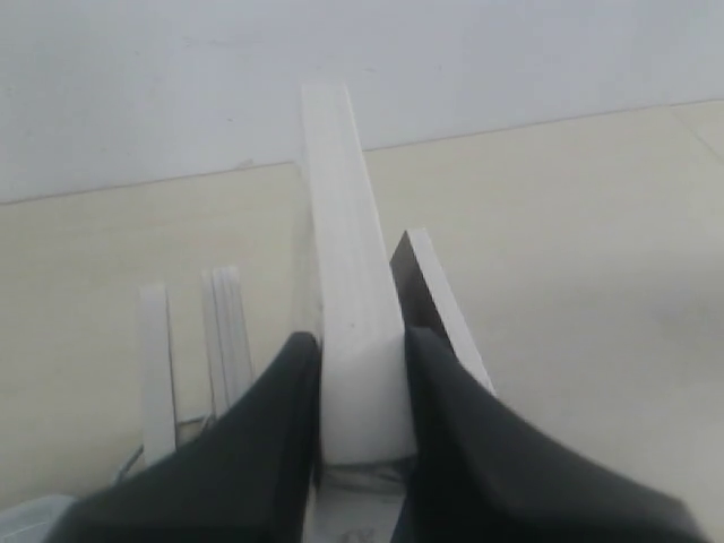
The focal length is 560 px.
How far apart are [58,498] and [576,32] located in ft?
2.138

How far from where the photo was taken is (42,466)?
398 mm

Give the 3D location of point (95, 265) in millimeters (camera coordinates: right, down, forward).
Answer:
(-242, 17, 513)

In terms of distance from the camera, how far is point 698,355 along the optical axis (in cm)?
52.1

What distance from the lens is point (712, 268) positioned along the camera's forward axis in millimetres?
595

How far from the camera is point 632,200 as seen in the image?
653 mm

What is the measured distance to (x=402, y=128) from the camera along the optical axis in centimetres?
64.9

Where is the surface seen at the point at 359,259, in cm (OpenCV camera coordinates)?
(0.0, 0.3, 13.1)

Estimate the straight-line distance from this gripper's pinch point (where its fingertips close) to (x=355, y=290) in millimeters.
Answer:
23

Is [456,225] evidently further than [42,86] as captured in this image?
Yes

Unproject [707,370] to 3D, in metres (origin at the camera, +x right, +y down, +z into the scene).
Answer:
(0.316, 0.113, 0.512)

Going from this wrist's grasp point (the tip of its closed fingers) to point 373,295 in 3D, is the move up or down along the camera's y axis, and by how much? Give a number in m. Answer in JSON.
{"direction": "up", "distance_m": 0.021}

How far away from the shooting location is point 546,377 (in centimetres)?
49.0

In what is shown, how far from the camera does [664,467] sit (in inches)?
17.66

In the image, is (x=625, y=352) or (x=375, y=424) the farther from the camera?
(x=625, y=352)

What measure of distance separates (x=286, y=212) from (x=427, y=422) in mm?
514

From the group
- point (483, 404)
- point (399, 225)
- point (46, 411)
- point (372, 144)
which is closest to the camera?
point (483, 404)

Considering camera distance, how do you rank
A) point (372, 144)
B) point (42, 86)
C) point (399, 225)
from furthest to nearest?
1. point (372, 144)
2. point (399, 225)
3. point (42, 86)

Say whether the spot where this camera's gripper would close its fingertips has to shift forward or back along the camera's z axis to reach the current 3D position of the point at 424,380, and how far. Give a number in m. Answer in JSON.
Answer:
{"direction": "back", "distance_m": 0.029}

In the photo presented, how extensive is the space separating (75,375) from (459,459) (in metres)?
0.449

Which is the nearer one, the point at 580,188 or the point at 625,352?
the point at 625,352

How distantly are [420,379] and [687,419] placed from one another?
48.3 centimetres

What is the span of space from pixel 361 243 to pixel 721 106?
2.845ft

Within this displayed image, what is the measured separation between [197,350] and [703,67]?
0.734 metres

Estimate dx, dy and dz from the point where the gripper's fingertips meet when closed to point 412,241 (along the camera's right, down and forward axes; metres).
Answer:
(0.026, -0.034, 0.177)

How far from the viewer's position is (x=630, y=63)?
0.696 m

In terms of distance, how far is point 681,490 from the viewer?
1.436ft
